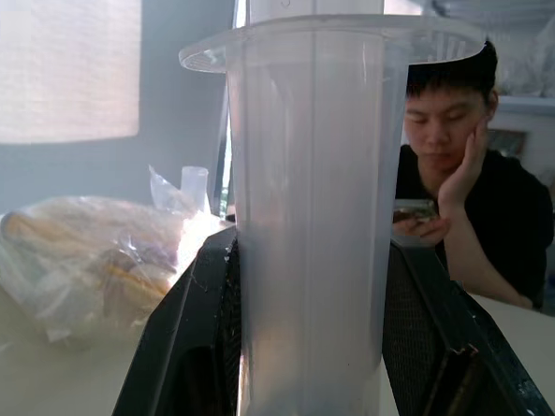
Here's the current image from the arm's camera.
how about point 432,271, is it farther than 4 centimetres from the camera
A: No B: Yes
B
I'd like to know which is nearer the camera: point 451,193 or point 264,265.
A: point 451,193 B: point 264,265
B
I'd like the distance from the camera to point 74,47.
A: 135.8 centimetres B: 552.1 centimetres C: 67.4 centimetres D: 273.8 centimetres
C
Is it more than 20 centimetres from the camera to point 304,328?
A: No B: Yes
A
